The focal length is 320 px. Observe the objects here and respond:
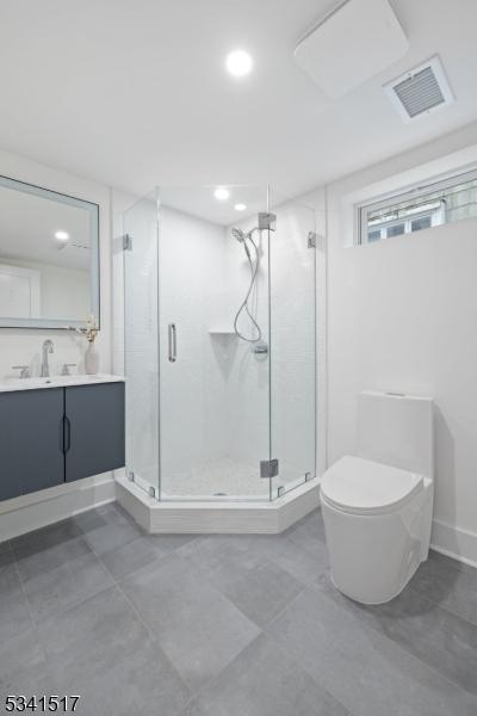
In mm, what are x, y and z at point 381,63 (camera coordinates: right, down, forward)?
(574, -1185, 1305)

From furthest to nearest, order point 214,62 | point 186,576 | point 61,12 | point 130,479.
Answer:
1. point 130,479
2. point 186,576
3. point 214,62
4. point 61,12

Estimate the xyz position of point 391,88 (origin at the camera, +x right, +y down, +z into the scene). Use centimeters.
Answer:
(71, -125, 150)

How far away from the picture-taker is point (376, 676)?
45.3 inches

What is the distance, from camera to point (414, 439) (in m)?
1.82

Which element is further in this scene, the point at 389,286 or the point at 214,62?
the point at 389,286

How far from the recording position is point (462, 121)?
1718 millimetres

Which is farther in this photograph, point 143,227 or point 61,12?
point 143,227

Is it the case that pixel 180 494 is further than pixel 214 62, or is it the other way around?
pixel 180 494

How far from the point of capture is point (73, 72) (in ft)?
4.65

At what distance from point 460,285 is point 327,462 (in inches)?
57.9

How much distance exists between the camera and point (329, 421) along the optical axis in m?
2.43

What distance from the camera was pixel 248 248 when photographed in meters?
2.53

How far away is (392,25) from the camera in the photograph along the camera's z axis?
3.82ft

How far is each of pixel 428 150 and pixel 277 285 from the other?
1175 millimetres

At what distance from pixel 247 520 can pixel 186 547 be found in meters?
0.39

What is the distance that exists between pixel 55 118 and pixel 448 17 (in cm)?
181

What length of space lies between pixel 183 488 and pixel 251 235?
1.96 meters

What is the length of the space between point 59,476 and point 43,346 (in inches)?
33.7

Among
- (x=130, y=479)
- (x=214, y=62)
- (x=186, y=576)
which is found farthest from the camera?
(x=130, y=479)

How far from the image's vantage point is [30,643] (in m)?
1.29

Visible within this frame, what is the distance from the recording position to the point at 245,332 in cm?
259

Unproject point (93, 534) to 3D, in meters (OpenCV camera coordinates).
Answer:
(-0.91, 1.10, 2.03)
